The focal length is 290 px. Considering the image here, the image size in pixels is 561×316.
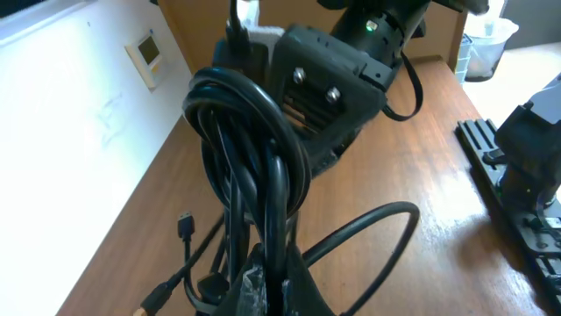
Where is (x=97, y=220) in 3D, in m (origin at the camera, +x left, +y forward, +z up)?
(0.384, 0.591, -0.130)

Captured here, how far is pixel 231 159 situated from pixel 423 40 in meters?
0.907

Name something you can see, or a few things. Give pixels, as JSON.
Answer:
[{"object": "cables", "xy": [228, 86]}]

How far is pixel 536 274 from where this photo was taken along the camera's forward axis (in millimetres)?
372

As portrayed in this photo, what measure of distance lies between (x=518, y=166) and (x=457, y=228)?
0.421 feet

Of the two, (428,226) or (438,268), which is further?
(428,226)

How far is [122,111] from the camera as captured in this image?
0.682m

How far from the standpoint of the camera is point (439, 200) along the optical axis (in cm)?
48.9

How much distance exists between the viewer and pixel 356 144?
0.638m

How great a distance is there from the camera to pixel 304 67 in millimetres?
150

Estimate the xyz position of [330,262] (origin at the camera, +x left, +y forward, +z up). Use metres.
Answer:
(-0.078, 0.452, -0.166)

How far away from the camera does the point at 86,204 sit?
57.0 centimetres

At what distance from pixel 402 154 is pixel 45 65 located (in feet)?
2.311

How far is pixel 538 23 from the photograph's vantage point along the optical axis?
2153 millimetres

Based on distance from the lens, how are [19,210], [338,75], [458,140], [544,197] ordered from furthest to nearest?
[458,140] > [19,210] > [544,197] > [338,75]

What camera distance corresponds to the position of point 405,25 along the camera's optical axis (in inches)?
8.35

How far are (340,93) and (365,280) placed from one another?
14.13 inches

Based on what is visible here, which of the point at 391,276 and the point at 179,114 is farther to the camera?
the point at 179,114
